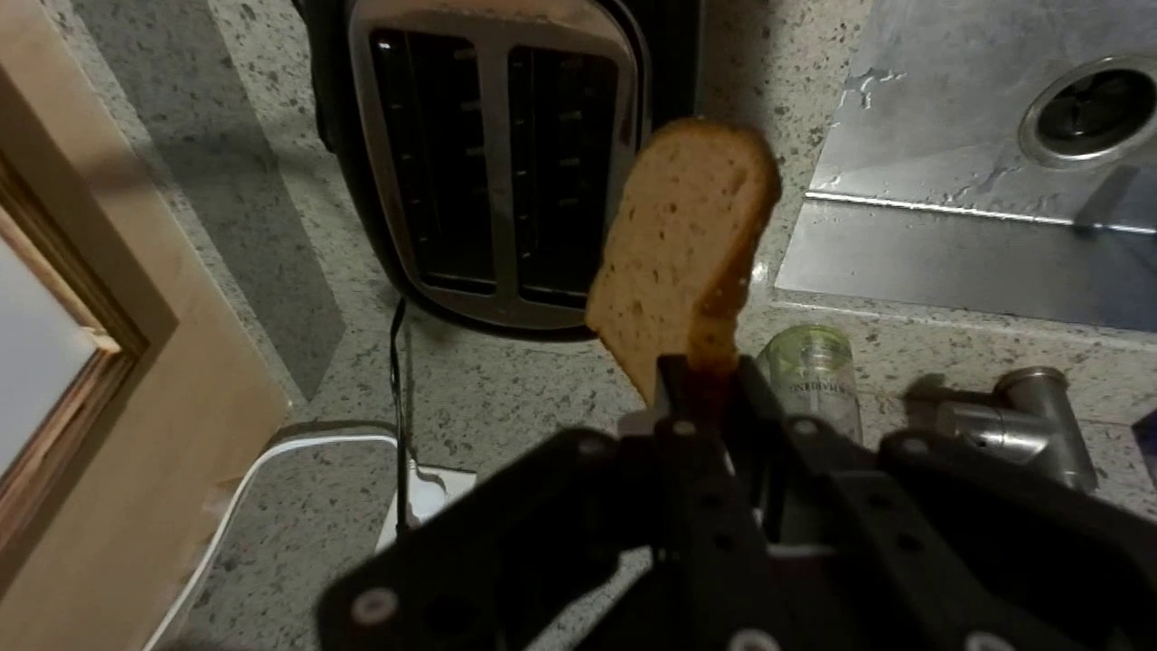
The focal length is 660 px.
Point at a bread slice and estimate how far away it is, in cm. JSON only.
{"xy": [700, 193], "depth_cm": 15.5}
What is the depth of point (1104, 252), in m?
0.675
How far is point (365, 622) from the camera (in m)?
0.081
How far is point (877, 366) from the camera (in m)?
0.672
